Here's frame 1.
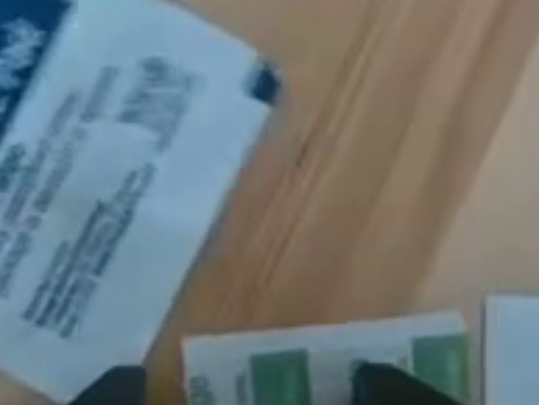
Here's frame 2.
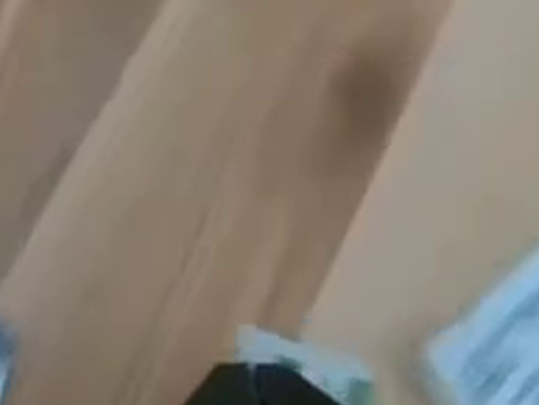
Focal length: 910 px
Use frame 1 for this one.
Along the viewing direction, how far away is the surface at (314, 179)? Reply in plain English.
The surface at (314, 179) appears at a camera distance of 11.2 centimeters.
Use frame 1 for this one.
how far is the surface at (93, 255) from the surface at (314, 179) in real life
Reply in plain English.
The estimated distance from the surface at (93, 255) to the surface at (314, 179) is 2.8 centimeters.
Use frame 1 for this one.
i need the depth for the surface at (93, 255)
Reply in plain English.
The surface at (93, 255) lies at roughly 10.7 centimeters from the camera.
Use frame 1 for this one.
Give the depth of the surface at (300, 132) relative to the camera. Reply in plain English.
Along the camera's viewing axis, the surface at (300, 132) is 11.2 centimeters out.
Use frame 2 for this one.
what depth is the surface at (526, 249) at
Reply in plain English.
The camera sees the surface at (526, 249) at a depth of 15.2 centimeters.
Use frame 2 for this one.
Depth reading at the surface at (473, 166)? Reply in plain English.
The distance between the lens and the surface at (473, 166) is 15.4 centimeters.
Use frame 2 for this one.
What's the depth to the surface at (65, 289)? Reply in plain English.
The z-distance from the camera to the surface at (65, 289) is 13.0 centimeters.
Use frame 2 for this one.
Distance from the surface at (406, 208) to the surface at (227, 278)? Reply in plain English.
The real-world distance between the surface at (227, 278) and the surface at (406, 208) is approximately 3.2 centimeters.
